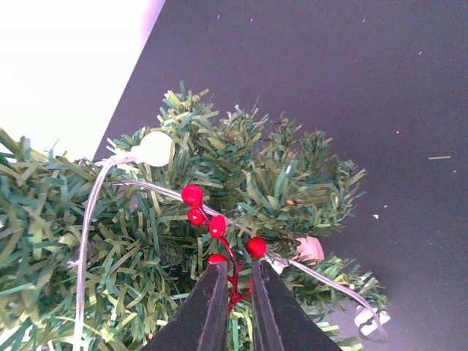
quick check: the white bulb or the red berry sprig closer to cam?
Answer: the red berry sprig
